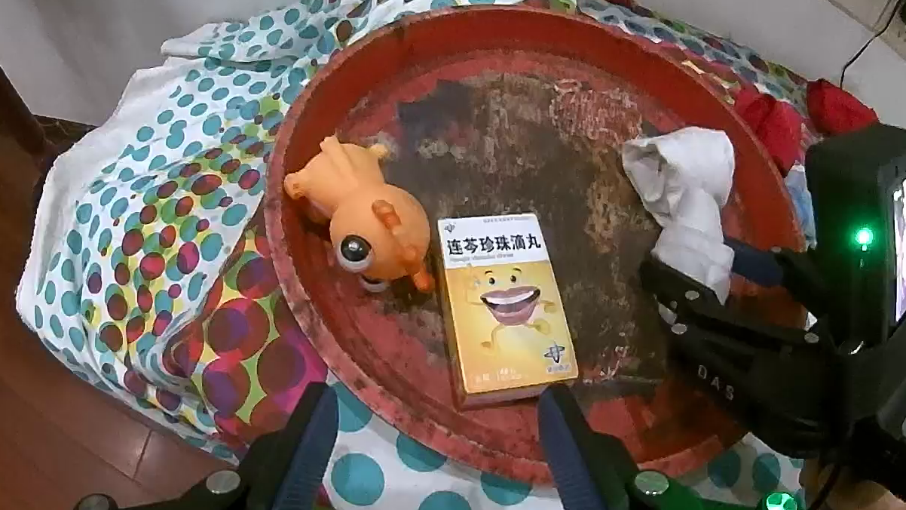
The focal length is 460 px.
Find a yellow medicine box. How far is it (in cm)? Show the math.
Location: (505, 305)
Opposite edges: (490, 215), (520, 399)
Size in the image = sqrt((520 - 490)**2 + (399 - 215)**2) = 186 px
Actual size ~ 8.6 cm
Depth = focal length * actual size / size in the image = 460 * 8.6 / 186 = 21.3 cm
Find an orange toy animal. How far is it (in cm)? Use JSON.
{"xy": [369, 215], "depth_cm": 19.1}
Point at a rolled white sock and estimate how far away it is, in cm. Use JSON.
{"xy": [678, 177], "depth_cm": 23.2}
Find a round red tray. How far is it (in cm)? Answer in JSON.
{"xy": [294, 139], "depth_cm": 23.3}
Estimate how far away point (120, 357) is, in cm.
32.8
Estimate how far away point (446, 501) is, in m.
0.186
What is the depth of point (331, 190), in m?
0.209
